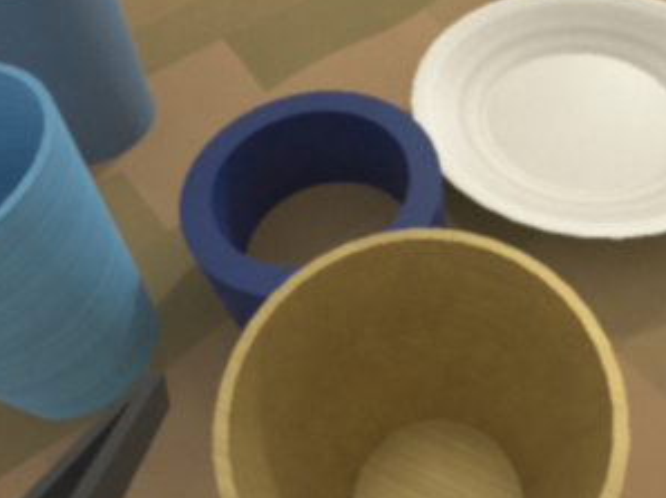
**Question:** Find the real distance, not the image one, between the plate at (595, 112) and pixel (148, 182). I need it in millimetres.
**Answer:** Just about 220 mm.

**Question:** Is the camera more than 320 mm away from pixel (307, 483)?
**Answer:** No.

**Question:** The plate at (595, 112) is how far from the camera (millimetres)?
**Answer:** Somewhere near 305 mm.

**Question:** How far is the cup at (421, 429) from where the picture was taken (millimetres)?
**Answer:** 239 mm, roughly.

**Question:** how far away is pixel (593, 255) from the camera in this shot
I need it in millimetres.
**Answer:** Maybe 268 mm.

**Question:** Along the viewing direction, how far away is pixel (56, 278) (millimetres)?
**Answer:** I'd say 207 mm.

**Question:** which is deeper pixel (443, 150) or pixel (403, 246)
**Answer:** I think pixel (443, 150).

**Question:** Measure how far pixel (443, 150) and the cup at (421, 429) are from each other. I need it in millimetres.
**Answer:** Just about 120 mm.

